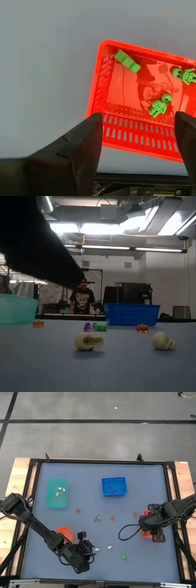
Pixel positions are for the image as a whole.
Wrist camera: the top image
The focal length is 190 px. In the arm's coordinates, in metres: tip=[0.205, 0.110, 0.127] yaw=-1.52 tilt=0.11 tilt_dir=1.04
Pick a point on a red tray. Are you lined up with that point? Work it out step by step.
Red tray: at (168, 107)
Going straight down, the gripper lands at: (139, 77)
Gap right in the picture ~ 0.039 m
Gap up in the picture ~ -0.039 m
Picture right, in the arm's axes = (cos(yaw), sin(yaw)) = (cos(-1.52), sin(-1.52)) = (0.051, -0.999)
Picture up, in the arm's axes = (-sin(yaw), cos(yaw)) = (0.999, 0.051)
Move = gap right * picture right + gap up * picture up = 0.039 * (0.051, -0.999) + (-0.039) * (0.999, 0.051) = (-0.037, -0.041) m
New position = tip + move = (0.205, 0.110) + (-0.037, -0.041) = (0.168, 0.069) m
Distance to move = sqrt((-0.037)**2 + (-0.041)**2) = 0.055 m
Lined up (within 0.02 m)? 0.055 >= 0.02, so no
